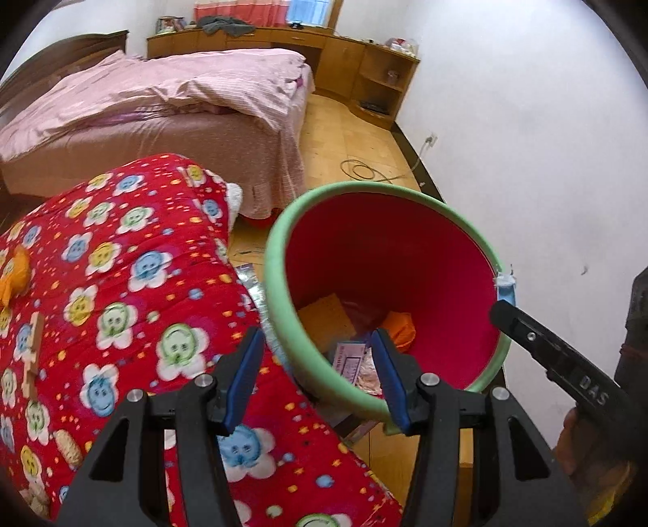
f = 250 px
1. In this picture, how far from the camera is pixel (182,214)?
about 0.206m
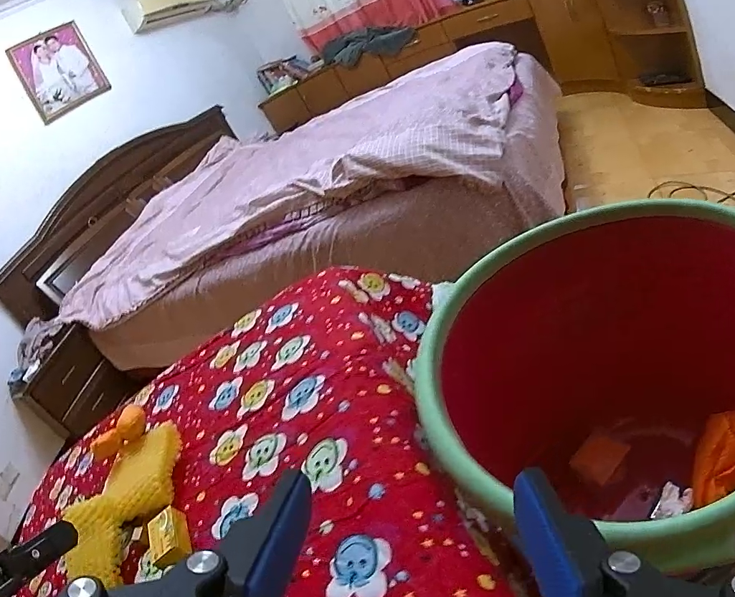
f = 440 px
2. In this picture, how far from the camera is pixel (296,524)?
about 0.096m
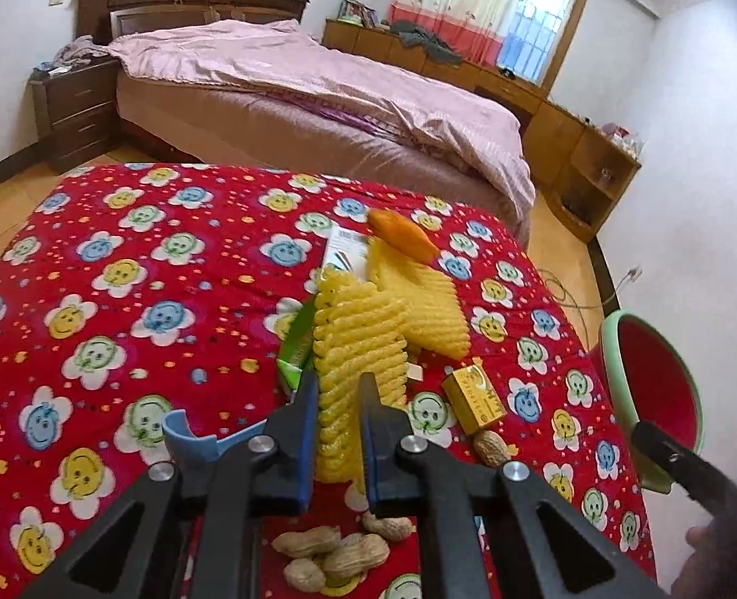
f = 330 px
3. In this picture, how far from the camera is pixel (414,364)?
about 0.205m
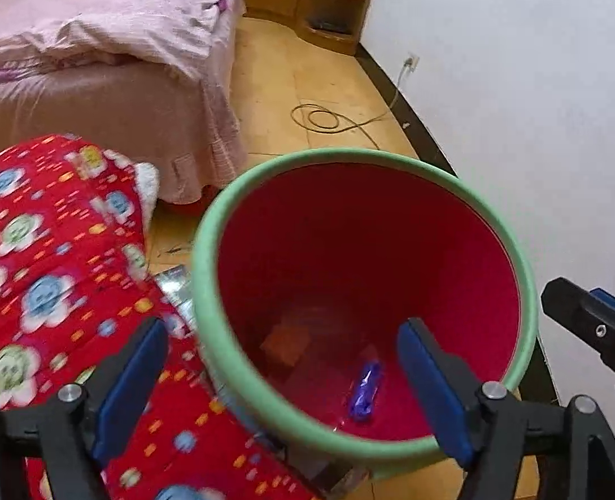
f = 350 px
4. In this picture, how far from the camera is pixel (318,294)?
about 0.406m
